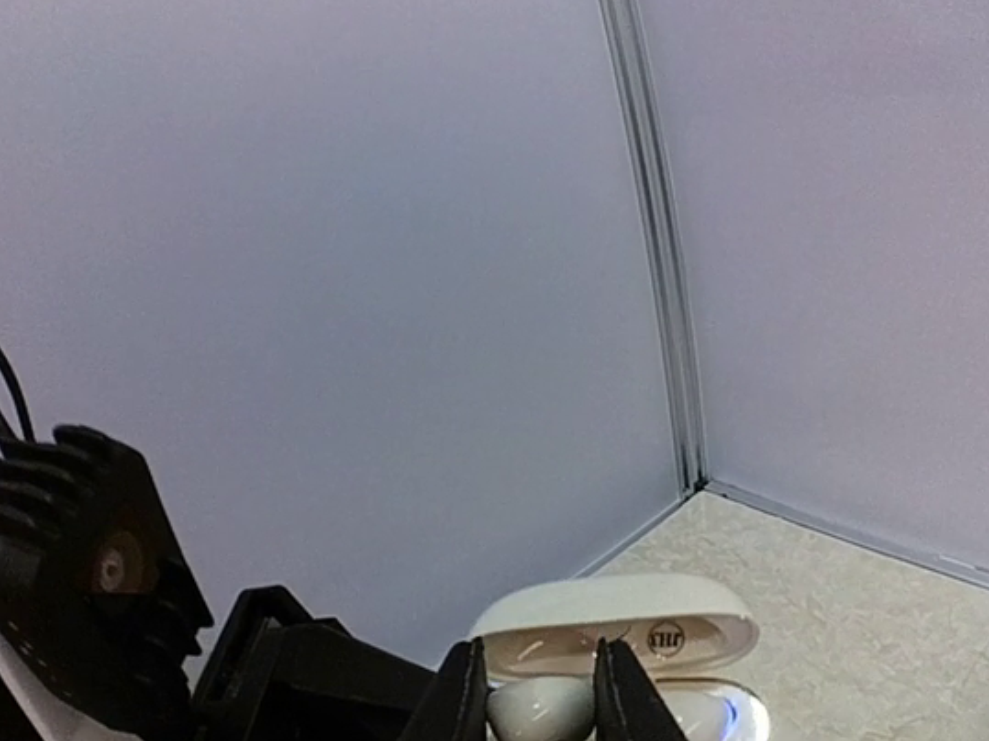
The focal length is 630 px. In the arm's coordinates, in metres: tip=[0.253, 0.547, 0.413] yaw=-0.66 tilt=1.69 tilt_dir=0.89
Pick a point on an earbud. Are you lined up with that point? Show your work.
Earbud: at (538, 716)
Spot straight below the gripper: (540, 675)
Error right in the picture ≈ -0.001 m
Error up in the picture ≈ -0.006 m
Picture right, in the arm's axes = (cos(yaw), sin(yaw)) = (cos(-0.66), sin(-0.66)) = (0.790, -0.613)
Picture up, in the arm's axes = (-sin(yaw), cos(yaw)) = (0.613, 0.790)
Move = error right × picture right + error up × picture up = -0.001 × (0.790, -0.613) + (-0.006) × (0.613, 0.790) = (-0.004, -0.004) m
New position = tip + move = (0.253, 0.547) + (-0.004, -0.004) = (0.249, 0.543) m
Distance to move = √((-0.004)² + (-0.004)²) = 0.006 m
Lined up (within 0.02 m)? 0.006 < 0.02, so yes
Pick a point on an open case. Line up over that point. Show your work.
Open case: at (621, 613)
Spot straight below the gripper: (540, 675)
Error right in the picture ≈ 0.014 m
Error up in the picture ≈ 0.012 m
Picture right, in the arm's axes = (cos(yaw), sin(yaw)) = (cos(-0.66), sin(-0.66)) = (0.790, -0.613)
Picture up, in the arm's axes = (-sin(yaw), cos(yaw)) = (0.613, 0.790)
Move = error right × picture right + error up × picture up = 0.014 × (0.790, -0.613) + 0.012 × (0.613, 0.790) = (0.018, 0.001) m
New position = tip + move = (0.253, 0.547) + (0.018, 0.001) = (0.271, 0.548) m
Distance to move = √(0.018² + 0.001²) = 0.018 m
Already lined up (within 0.02 m)? 0.018 < 0.02, so yes
